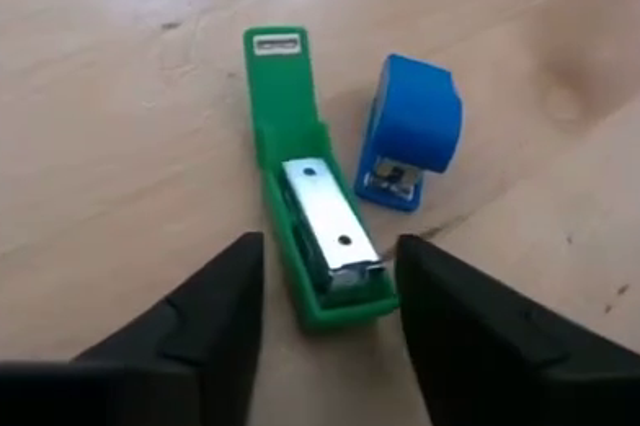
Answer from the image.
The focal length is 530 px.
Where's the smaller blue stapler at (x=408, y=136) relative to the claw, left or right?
Right, that's it.
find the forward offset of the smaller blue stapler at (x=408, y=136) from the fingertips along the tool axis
It's 13 mm.
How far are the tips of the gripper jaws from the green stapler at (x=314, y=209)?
The fingertips are 12 mm from the green stapler at (x=314, y=209).
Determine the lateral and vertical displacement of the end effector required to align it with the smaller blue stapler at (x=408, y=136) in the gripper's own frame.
Aligning the claw with the smaller blue stapler at (x=408, y=136) in gripper coordinates takes 16 mm right and 23 mm up.
